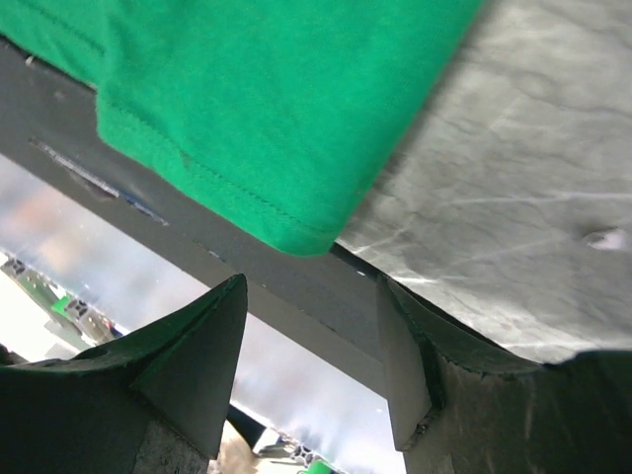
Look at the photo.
What's the z-distance of point <525, 225> from the camera, in centimetres? Just the number.
=> 11.6
what depth is point <538, 119> at
Give it in centimetres. Just the number.
=> 9.3
Which is farther away in this picture, point <53, 169> or point <489, 76>?
=> point <53, 169>
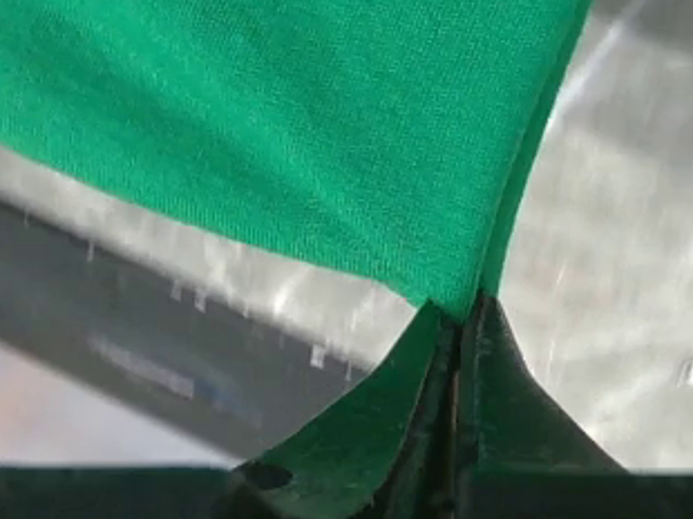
What's the z-distance of point <200, 446> from the camera, in centimetres? Just the number.
=> 45.1
what depth is point <273, 1> at
Give it in centimetres. Just the number.
=> 17.2
Which is farther away in this picture, point <124, 267> or point <553, 341>?
=> point <124, 267>
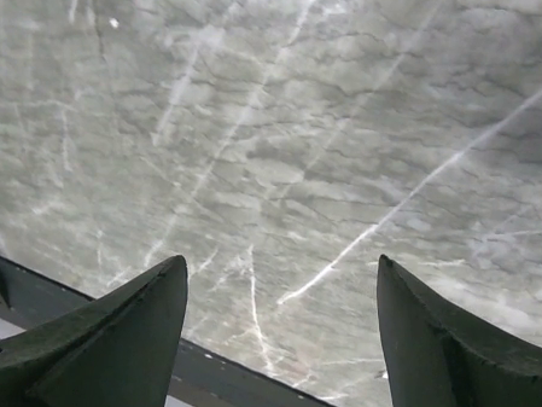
What's the z-distance of point <444, 182> from the camera, in centimetres? Just the number.
=> 18.0
what depth is point <82, 176> at
Give it in centimetres. Just the number.
=> 28.2
Which is farther away in this picture, point <112, 227> or point <295, 197>?
=> point <112, 227>
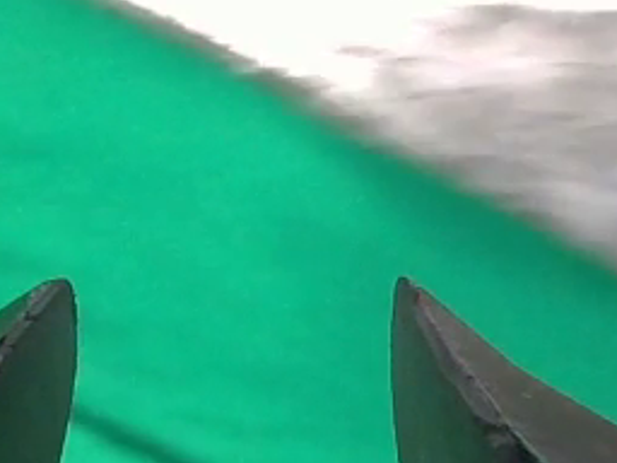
What's the z-distance of point <328, 425> from the camera, in centimetres? Just the number.
=> 23.9
what depth is point <579, 350> at
Give it in centimetres. Just the number.
=> 21.3
Which is farther away in this picture, point <398, 201> or point <150, 394>?
=> point <150, 394>
